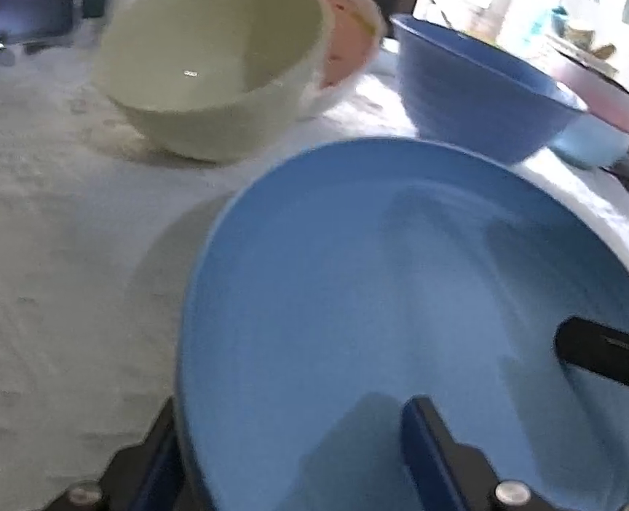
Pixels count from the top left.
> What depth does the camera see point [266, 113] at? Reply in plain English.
The range from the camera to point [266, 113] is 19.0 cm.
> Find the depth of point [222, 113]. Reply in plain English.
From where the picture was taken, point [222, 113] is about 17.7 cm away.
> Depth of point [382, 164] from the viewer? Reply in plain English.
In this image, the depth of point [382, 164] is roughly 17.9 cm.
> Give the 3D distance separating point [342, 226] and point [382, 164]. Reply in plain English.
Measured in 3D, the distance from point [342, 226] to point [382, 164] is 3.5 cm.
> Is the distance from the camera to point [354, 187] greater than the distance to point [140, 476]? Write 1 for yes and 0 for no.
1
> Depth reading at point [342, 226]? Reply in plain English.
Point [342, 226] has a depth from the camera of 16.5 cm.
